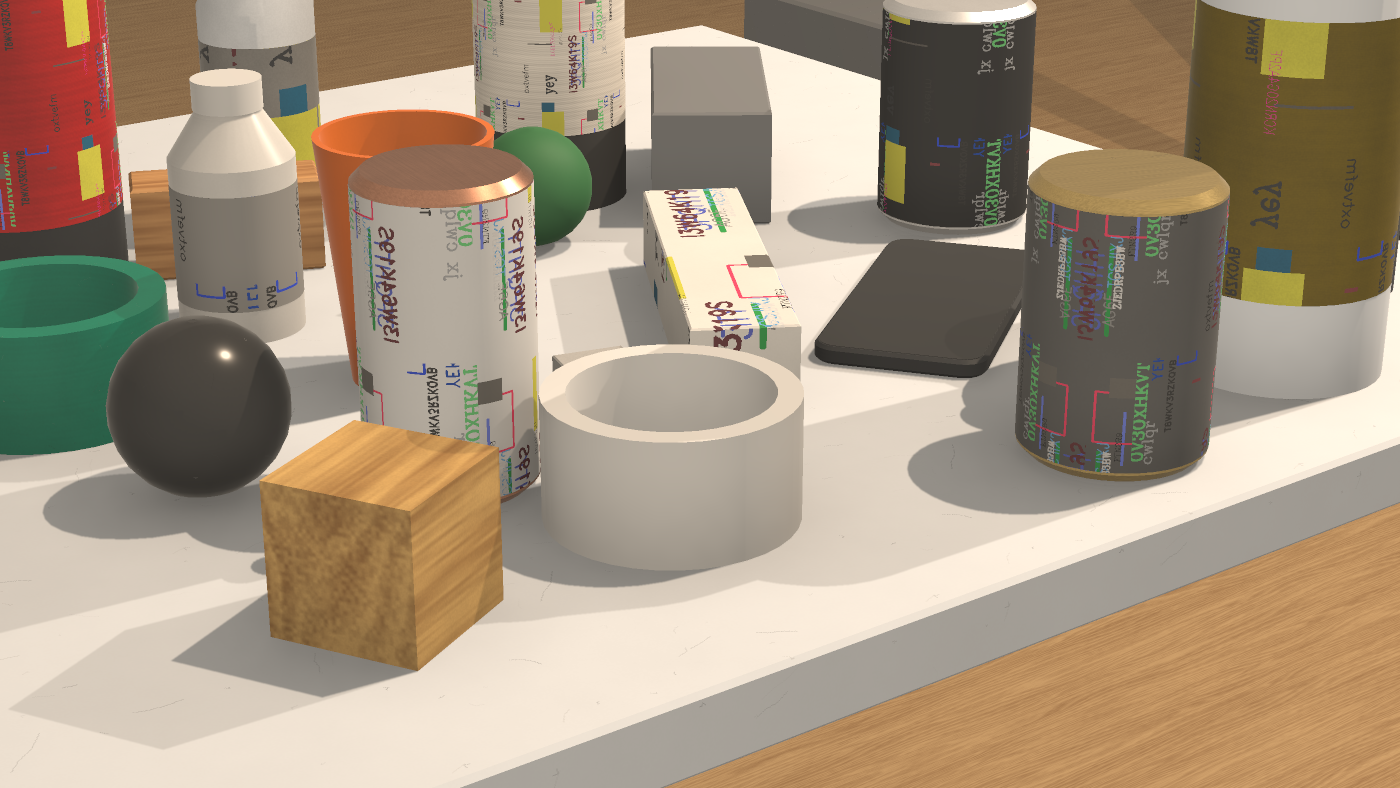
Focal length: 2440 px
Along the viewing direction, how far away is the surface at (1218, 32) in millimeters?
959
What's the z-distance of the bottle at pixel (236, 209) from the camera in millimeters?
1025
Compute the depth of the block at pixel (383, 543) in camera coordinates. Give it in millimeters.
764
500 mm: is the ball at pixel (198, 406) farther than that from the camera? Yes or no?
yes
How far is the surface at (851, 458) from me, looking through this camera in millimeters?
935
Which is nearer to us in this shot, the surface at (155, 32) or the surface at (480, 503)?
surface at (480, 503)
The surface at (20, 43) is less than 400 mm from camera, true? Yes or no?
no
